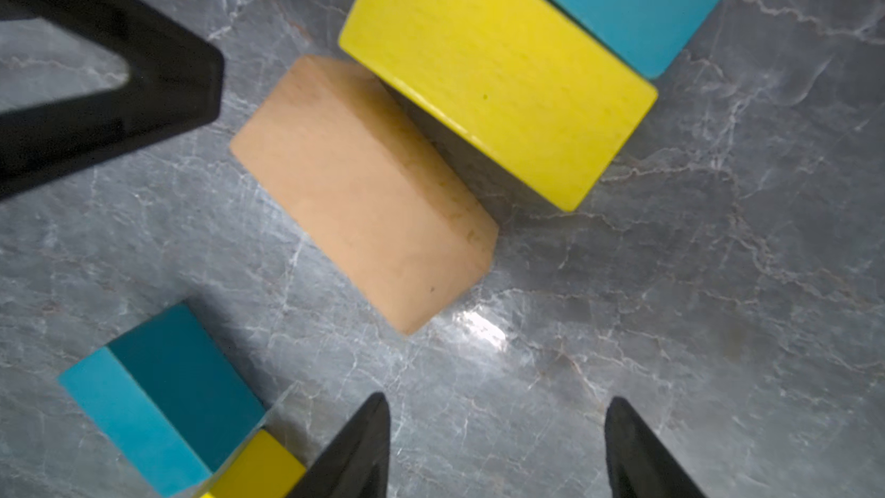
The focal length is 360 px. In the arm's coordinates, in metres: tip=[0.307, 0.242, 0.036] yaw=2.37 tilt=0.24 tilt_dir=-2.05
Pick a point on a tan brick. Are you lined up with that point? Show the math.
Tan brick: pixel (361, 192)
Going straight down, the gripper lands at: (498, 352)
Error right in the picture ≈ -0.030 m
Error up in the picture ≈ 0.057 m
Picture right, in the arm's axes = (cos(yaw), sin(yaw)) = (cos(2.37), sin(2.37)) = (-0.717, 0.697)
Picture up, in the arm's axes = (-sin(yaw), cos(yaw)) = (-0.697, -0.717)
Move = error right × picture right + error up × picture up = -0.030 × (-0.717, 0.697) + 0.057 × (-0.697, -0.717) = (-0.018, -0.062) m
Goal = tip + move = (0.307, 0.242) + (-0.018, -0.062) = (0.289, 0.180) m
Distance to move = √((-0.018)² + (-0.062)²) = 0.065 m
Lined up (within 0.02 m)? 0.065 ≥ 0.02, so no
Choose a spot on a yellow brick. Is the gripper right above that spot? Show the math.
Yellow brick: pixel (494, 53)
Going straight down, the gripper lands at: (498, 352)
Error right in the picture ≈ 0.000 m
Error up in the picture ≈ 0.083 m
Picture right, in the arm's axes = (cos(yaw), sin(yaw)) = (cos(2.37), sin(2.37)) = (-0.717, 0.697)
Picture up, in the arm's axes = (-sin(yaw), cos(yaw)) = (-0.697, -0.717)
Move = error right × picture right + error up × picture up = 0.000 × (-0.717, 0.697) + 0.083 × (-0.697, -0.717) = (-0.058, -0.060) m
Goal = tip + move = (0.307, 0.242) + (-0.058, -0.060) = (0.249, 0.182) m
Distance to move = √((-0.058)² + (-0.060)²) = 0.083 m
Lined up (within 0.02 m)? 0.083 ≥ 0.02, so no
